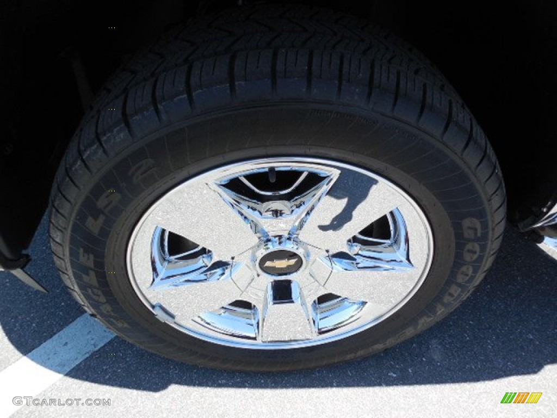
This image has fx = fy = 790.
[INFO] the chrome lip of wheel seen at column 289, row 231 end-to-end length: 0.56 m.
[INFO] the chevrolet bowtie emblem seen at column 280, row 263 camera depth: 1.46 m.
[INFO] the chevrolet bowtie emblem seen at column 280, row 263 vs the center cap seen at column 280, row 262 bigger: The center cap.
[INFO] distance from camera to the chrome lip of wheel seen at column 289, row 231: 1.42 m.
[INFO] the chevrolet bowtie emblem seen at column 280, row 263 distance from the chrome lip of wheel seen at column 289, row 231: 0.08 m.
